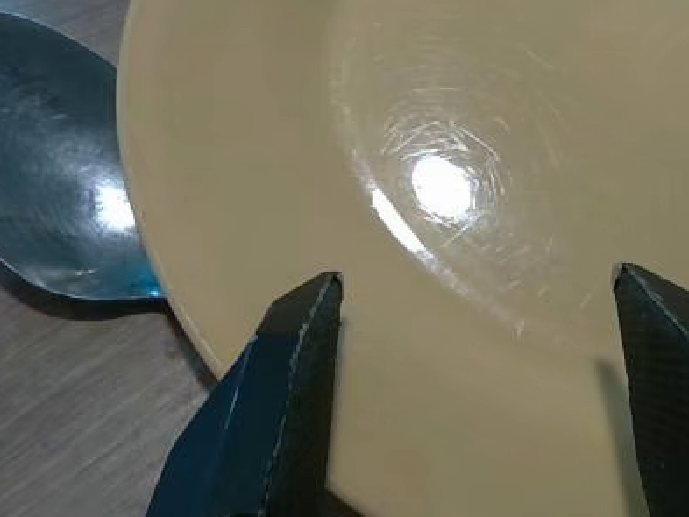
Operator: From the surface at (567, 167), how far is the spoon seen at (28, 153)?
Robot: Roughly 105mm in a straight line.
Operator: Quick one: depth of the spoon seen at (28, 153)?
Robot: Roughly 146mm.
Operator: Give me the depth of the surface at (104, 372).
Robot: The depth is 138mm.
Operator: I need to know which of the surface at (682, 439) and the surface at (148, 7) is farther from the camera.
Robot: It's the surface at (148, 7).
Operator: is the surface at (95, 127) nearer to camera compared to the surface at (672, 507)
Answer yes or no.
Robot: No
